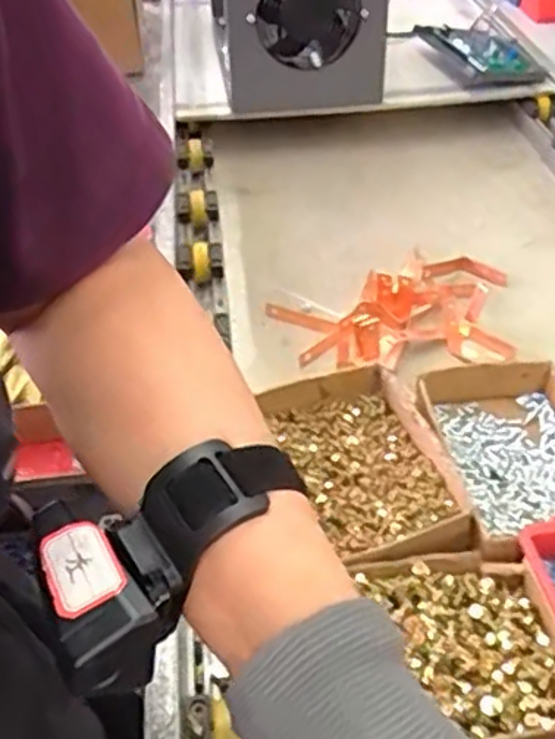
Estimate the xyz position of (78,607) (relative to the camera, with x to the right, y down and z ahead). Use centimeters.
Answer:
(-6.6, 7.9, 27.8)

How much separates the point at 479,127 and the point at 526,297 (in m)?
0.469

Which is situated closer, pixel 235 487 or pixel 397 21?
pixel 235 487

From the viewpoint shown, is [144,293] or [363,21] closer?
[144,293]

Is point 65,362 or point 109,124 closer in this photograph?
point 109,124

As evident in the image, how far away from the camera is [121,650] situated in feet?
0.891

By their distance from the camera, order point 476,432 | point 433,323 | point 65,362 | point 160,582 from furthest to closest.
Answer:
point 433,323 > point 476,432 > point 65,362 > point 160,582

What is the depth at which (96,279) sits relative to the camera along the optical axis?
346 mm

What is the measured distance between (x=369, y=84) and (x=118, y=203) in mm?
1014

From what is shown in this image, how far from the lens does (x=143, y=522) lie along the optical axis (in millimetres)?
303

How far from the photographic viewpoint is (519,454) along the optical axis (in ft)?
2.545

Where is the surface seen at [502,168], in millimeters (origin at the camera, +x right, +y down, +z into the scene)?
(345, -308, 1233)

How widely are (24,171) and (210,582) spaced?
6.00 inches

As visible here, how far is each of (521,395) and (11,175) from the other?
66.1 centimetres

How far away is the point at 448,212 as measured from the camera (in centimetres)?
116.4

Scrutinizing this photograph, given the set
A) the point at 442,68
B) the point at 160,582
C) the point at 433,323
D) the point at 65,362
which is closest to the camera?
the point at 160,582

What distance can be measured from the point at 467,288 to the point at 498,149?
1.275 ft

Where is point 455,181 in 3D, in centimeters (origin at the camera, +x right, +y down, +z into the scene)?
(27.3, -28.7, 123.4)

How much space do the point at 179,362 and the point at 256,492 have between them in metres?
0.066

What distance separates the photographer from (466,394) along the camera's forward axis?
83.4 centimetres

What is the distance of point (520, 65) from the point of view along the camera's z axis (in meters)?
1.310

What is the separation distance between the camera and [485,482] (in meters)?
0.747

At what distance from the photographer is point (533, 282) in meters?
1.012
